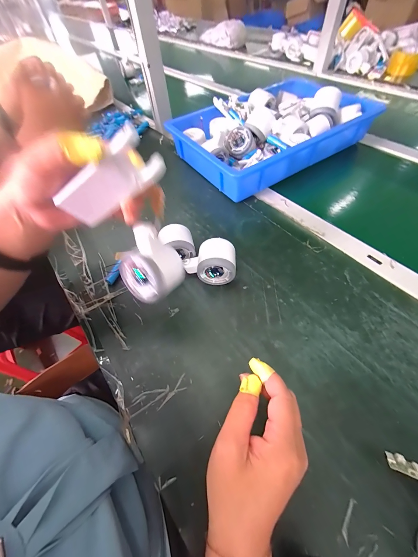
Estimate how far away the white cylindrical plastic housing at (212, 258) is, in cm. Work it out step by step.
Opposite edges: (183, 261), (236, 261)
Physical span ≈ 8.4 cm
Apparent span = 236 − 183 = 53 px
Focal length ≈ 220 px
Depth = focal length × physical span / apparent span = 220 × 8.4 / 53 = 34.9 cm
